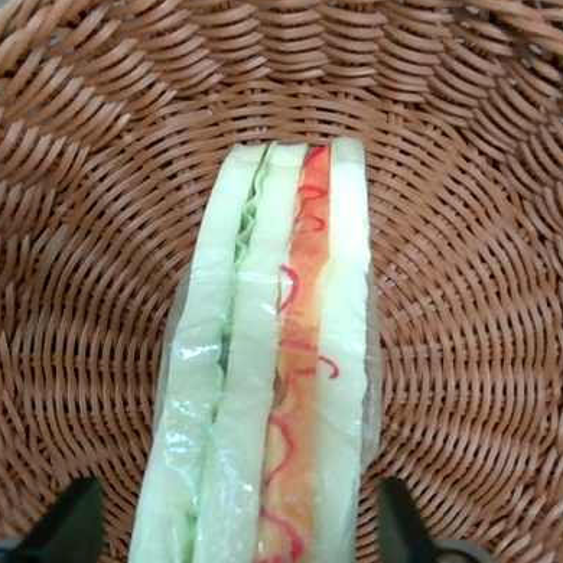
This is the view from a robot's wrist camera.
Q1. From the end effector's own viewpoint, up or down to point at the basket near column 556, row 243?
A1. Up.

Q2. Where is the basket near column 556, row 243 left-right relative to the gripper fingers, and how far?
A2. Right by 11.5 cm.

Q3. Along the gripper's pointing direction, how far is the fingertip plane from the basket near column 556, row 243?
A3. Approximately 5.9 cm.

